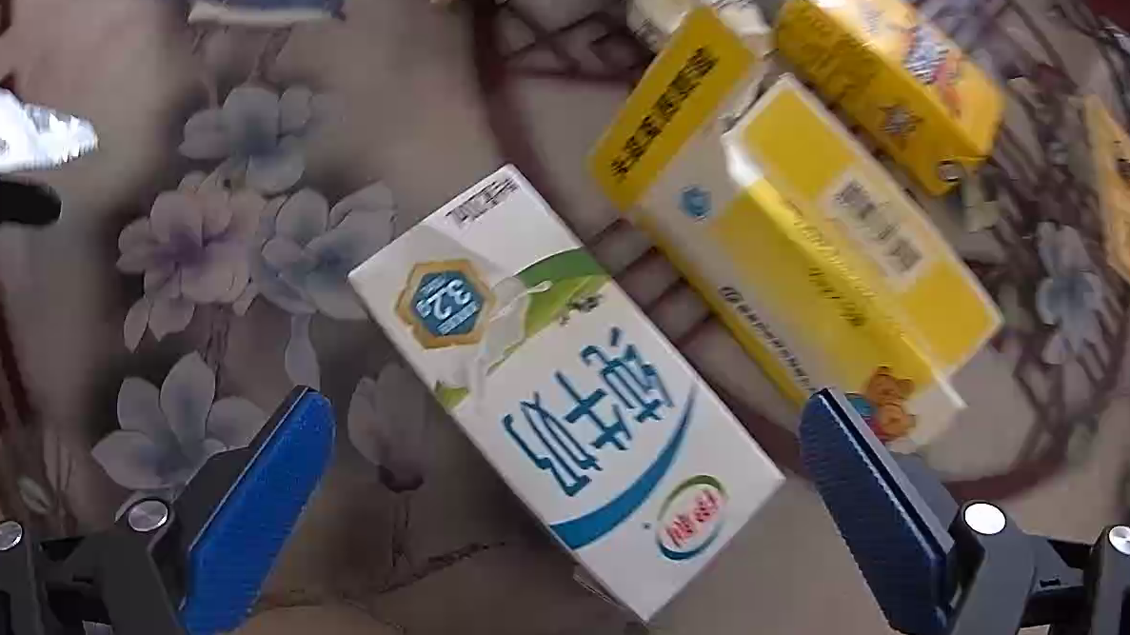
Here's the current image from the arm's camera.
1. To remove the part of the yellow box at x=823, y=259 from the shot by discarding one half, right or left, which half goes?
right
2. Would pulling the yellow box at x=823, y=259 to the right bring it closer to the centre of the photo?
no
